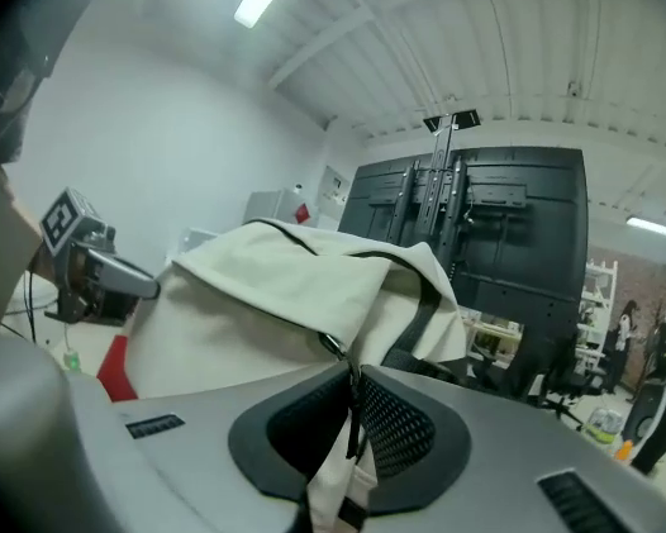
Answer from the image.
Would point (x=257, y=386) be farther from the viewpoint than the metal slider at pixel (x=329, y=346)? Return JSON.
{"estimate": false}
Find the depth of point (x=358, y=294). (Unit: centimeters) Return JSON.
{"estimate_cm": 15.3}
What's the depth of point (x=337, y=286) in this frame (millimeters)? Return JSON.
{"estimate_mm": 154}
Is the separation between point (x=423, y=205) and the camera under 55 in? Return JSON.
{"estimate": true}
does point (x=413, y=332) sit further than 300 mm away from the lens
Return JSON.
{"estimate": false}
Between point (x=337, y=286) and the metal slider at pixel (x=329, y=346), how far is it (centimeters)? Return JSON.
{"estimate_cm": 4.8}
